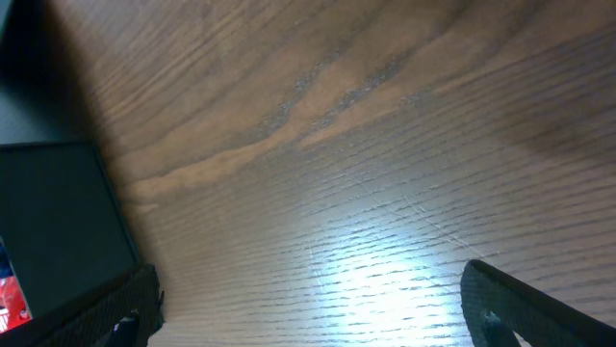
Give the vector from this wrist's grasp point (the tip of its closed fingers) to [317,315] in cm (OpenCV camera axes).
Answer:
(0.8, 5.5, 10.1)

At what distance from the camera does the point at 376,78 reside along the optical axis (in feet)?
0.496

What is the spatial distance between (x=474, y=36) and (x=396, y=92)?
0.038m

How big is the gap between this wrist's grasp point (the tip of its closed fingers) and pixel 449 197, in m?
0.088

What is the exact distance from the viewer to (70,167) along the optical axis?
0.829 ft

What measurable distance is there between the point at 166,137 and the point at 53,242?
11.4 centimetres

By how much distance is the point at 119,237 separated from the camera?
0.267 metres

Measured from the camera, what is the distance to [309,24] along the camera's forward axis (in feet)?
0.531

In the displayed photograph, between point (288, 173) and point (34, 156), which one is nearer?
point (288, 173)

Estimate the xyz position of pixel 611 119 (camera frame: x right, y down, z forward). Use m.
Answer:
(0.113, -0.020, 0.114)

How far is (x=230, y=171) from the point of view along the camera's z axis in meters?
0.206

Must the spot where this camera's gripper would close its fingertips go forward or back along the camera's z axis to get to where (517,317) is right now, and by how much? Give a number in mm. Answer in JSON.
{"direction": "back", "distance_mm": 29}

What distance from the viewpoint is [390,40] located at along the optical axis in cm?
14.5

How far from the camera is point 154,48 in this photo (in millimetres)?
218

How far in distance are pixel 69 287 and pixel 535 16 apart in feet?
1.048

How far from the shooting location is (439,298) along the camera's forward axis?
0.516 feet

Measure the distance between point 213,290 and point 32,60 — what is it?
0.284 meters

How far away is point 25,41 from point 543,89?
1.361 ft

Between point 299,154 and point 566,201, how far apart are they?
0.405 ft

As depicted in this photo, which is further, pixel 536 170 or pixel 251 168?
pixel 251 168

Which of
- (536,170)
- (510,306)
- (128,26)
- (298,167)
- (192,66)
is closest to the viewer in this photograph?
(510,306)

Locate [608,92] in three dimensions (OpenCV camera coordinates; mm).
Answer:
(111, -29, 113)

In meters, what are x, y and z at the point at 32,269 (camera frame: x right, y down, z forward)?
(-0.189, 0.068, 0.215)

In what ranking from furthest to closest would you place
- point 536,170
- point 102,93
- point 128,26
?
point 102,93
point 128,26
point 536,170

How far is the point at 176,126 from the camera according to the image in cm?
22.3

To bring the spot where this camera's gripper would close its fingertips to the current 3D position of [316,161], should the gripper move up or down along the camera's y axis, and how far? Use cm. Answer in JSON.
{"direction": "up", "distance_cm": 4.1}

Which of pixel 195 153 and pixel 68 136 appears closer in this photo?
pixel 195 153
